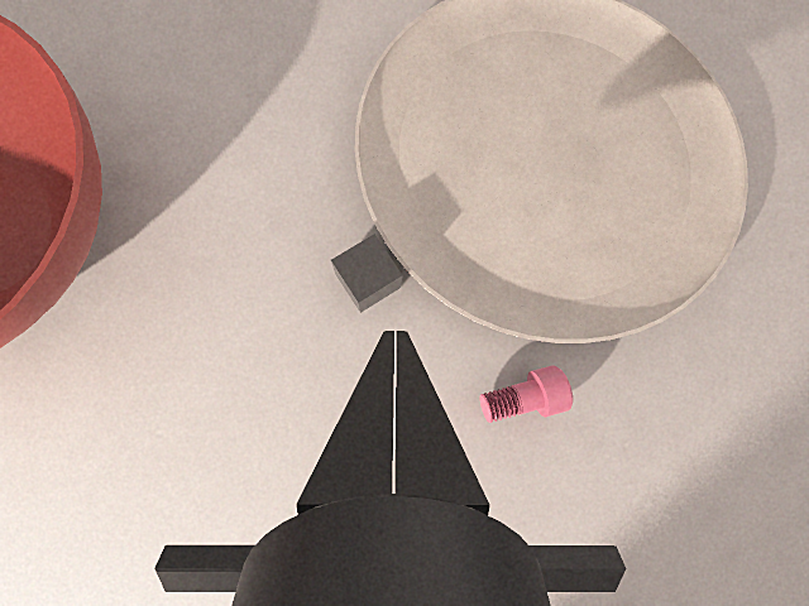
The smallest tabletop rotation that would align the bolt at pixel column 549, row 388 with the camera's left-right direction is 15°.
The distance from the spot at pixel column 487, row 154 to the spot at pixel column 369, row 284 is 4.6 inches.
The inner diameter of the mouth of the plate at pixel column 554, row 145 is 9.1 inches.
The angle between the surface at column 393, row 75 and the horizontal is 22°.
